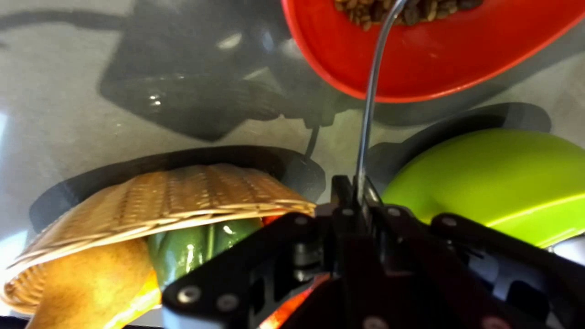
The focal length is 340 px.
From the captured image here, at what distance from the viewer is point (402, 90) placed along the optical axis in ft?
0.51

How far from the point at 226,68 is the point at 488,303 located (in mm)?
152

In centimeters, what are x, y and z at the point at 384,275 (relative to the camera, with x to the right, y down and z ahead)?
(2.4, 2.9, 8.7)

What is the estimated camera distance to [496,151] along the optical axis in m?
0.23

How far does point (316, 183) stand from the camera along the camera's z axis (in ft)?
0.99

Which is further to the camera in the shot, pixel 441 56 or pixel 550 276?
pixel 441 56

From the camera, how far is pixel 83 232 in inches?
6.90

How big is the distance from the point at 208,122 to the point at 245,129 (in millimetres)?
25

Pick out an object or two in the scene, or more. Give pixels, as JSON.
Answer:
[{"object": "metal spoon", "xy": [372, 77]}]

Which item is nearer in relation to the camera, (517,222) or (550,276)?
(550,276)

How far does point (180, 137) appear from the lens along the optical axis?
210 millimetres

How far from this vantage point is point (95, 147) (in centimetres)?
20.1

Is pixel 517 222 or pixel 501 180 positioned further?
pixel 517 222

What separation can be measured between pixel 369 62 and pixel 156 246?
16.2 cm

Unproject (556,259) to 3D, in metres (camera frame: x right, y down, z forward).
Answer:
(0.079, 0.028, 0.101)

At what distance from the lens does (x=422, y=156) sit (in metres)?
0.27

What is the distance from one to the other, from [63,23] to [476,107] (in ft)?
0.88

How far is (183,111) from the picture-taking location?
0.19m
